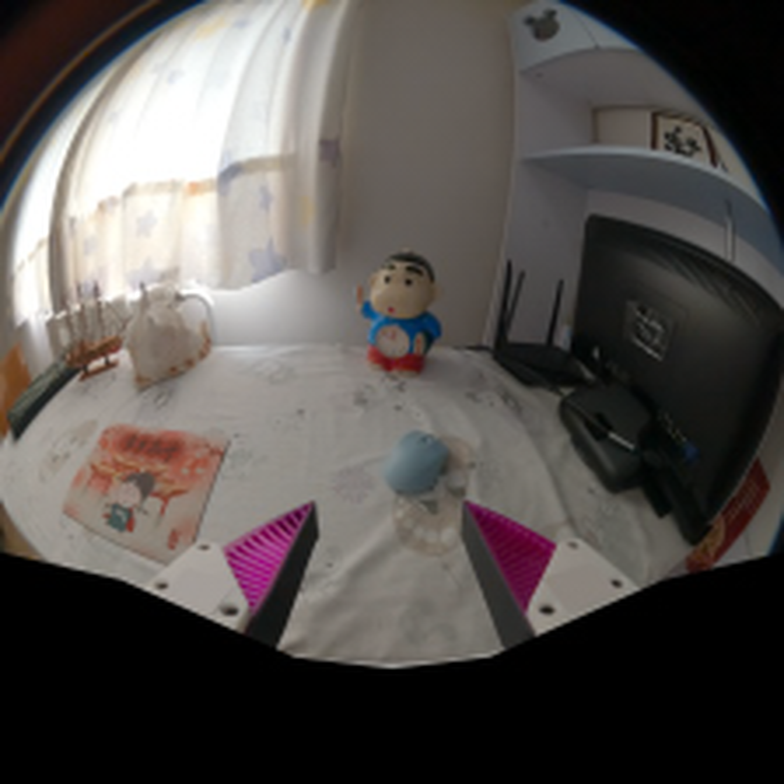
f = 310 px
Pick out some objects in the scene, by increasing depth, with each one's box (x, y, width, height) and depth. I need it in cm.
blue computer mouse: [385, 430, 63, 64], 34.4 cm
white fabric bag: [126, 287, 84, 101], 44.8 cm
cartoon boy figurine: [357, 252, 84, 122], 47.6 cm

